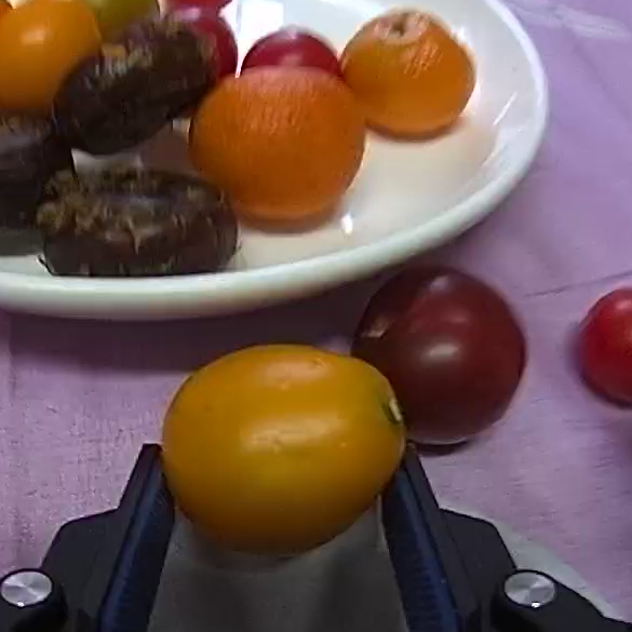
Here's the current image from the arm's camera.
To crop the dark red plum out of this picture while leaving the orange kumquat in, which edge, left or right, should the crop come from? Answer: right
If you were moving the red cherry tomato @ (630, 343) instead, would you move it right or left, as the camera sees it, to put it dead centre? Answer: left
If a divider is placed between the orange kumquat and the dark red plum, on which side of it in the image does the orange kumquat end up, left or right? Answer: left
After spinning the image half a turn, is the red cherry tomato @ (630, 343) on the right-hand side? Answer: no
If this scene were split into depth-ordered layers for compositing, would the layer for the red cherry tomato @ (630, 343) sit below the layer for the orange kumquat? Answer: yes
